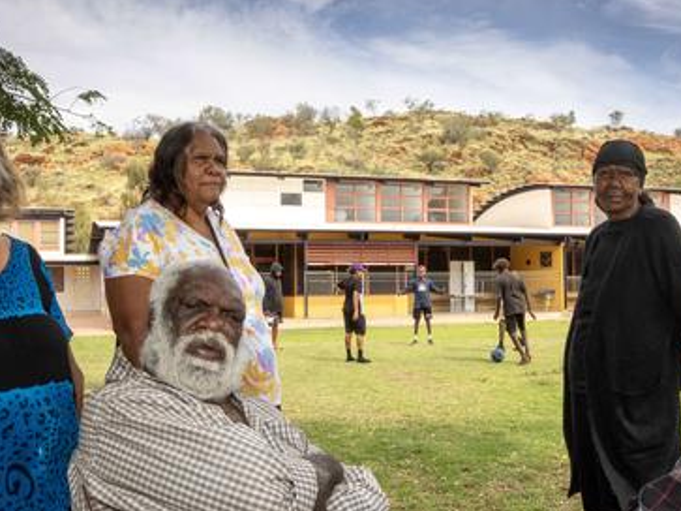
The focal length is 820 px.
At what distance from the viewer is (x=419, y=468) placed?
20.9 ft

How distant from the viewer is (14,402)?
2187 mm

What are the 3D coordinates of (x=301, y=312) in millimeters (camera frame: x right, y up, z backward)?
(-1482, -2163, -31148)

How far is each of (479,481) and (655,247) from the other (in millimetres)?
3055

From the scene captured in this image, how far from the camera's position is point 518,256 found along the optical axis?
36.7m

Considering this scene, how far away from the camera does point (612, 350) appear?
133 inches

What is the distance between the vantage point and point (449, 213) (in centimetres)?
3872

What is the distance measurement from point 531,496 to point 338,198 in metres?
31.8

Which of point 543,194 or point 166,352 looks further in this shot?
point 543,194

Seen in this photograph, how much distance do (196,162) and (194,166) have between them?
1 cm

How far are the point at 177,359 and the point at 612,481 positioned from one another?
2086 mm

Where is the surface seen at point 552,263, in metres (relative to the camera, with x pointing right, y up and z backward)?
(9.02, -0.36, -34.94)

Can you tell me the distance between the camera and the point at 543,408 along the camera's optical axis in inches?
362

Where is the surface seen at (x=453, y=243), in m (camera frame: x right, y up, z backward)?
(4.74, 0.51, -34.65)

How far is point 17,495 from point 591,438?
230cm

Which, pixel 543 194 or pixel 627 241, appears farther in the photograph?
pixel 543 194

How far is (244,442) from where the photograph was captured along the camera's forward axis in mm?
1933

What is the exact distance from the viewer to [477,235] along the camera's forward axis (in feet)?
112

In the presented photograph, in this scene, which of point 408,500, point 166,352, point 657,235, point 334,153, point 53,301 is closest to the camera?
point 166,352

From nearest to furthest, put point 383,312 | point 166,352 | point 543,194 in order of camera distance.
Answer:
point 166,352, point 383,312, point 543,194

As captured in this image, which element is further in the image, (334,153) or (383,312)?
(334,153)

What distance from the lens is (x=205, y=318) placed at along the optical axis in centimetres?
222

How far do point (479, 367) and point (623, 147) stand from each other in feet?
34.1
